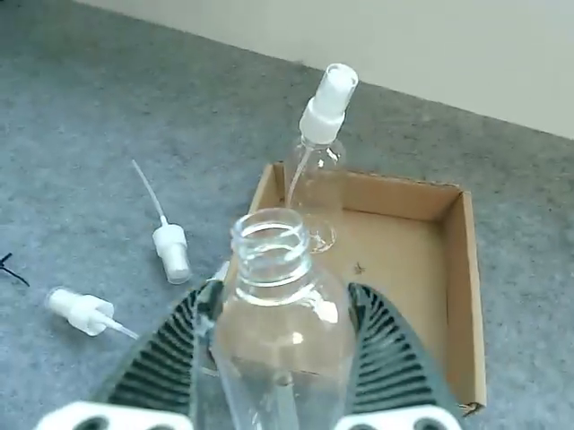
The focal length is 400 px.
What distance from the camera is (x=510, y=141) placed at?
0.398 m

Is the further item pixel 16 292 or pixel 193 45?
pixel 193 45

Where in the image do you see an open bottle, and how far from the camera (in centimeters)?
(279,350), 10.4 centimeters

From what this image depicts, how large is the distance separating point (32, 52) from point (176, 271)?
394 millimetres

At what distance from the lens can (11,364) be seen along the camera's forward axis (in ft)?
0.852

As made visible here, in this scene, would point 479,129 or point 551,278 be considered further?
point 479,129

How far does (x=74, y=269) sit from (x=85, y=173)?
0.103m

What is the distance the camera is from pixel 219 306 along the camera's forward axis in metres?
0.111

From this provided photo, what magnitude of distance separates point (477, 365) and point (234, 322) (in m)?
0.169

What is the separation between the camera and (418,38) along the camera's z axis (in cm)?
40.4

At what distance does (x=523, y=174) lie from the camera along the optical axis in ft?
1.210

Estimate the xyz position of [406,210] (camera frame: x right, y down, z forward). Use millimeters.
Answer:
(88, -4, 326)

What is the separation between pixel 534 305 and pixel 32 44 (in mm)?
612

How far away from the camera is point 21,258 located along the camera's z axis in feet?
1.016

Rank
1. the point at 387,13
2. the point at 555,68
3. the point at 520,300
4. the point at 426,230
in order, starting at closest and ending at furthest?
1. the point at 520,300
2. the point at 426,230
3. the point at 555,68
4. the point at 387,13

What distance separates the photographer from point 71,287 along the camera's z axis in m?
0.295

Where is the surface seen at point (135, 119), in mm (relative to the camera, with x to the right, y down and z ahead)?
(-165, -98, 415)

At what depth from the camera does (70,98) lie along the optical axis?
43.6cm
